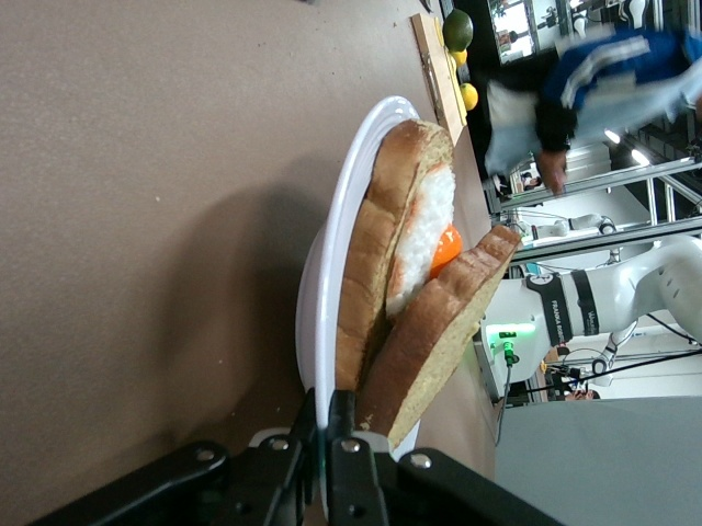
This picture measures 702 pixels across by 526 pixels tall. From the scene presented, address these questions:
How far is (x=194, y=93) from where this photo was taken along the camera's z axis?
7.05 inches

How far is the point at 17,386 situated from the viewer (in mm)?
102

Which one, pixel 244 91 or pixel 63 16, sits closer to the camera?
pixel 63 16

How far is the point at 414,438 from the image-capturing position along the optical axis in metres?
0.260

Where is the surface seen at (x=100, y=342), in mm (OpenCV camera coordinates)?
(-74, 22, 123)

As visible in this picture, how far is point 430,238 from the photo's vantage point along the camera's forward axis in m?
0.196

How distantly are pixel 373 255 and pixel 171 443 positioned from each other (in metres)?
0.098

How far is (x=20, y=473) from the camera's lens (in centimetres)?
9.9

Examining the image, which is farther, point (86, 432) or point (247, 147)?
point (247, 147)

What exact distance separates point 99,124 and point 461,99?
103.5cm

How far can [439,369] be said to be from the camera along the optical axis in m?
0.207

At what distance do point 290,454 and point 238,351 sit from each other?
0.227 ft

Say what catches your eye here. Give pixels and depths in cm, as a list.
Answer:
- plate [340,263]: 15.5 cm
- egg-bearing slice [378,236]: 17.2 cm

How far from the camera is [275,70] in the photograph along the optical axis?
0.815 ft

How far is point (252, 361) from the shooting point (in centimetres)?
18.0

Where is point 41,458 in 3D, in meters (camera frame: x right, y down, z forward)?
(-0.077, 0.047, 0.104)

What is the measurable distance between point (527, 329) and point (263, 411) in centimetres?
61.0

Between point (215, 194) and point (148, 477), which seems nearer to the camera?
point (148, 477)
